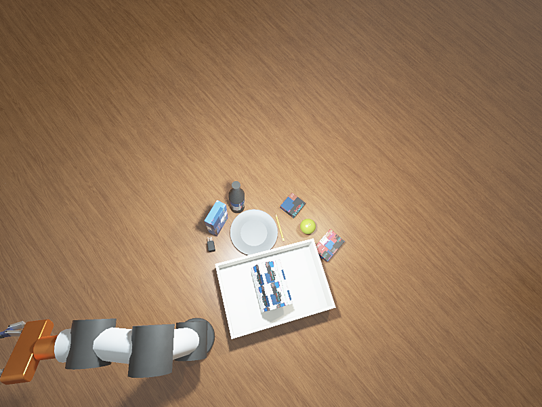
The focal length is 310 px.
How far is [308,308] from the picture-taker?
1.186 m

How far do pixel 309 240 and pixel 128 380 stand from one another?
789 millimetres

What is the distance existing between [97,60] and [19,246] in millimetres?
899

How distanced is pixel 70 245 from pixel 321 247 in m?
0.965

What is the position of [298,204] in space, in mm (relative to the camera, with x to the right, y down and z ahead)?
(113, 4, 1297)

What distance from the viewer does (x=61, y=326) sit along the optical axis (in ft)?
3.613

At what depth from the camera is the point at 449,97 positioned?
1.582 m

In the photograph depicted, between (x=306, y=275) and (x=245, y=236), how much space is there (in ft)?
0.930

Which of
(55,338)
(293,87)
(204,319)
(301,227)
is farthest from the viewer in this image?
(293,87)

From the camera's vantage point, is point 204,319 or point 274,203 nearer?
point 204,319

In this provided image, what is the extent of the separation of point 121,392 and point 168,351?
47.3 cm

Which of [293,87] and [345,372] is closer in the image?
[345,372]

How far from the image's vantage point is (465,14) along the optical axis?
1791 millimetres

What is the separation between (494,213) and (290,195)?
2.989ft

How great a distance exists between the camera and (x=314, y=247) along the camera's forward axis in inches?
46.95

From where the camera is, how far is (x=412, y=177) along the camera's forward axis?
1.413m

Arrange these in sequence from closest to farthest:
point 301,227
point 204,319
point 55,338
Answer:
point 55,338
point 204,319
point 301,227

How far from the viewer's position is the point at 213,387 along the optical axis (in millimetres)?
1078

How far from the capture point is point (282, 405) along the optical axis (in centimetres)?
107.7

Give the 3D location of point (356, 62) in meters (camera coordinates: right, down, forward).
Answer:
(0.434, -0.718, 1.607)

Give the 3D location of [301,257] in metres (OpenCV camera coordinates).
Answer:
(0.120, 0.214, 1.248)

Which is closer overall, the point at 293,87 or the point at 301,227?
the point at 301,227

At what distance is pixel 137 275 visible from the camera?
3.867 feet
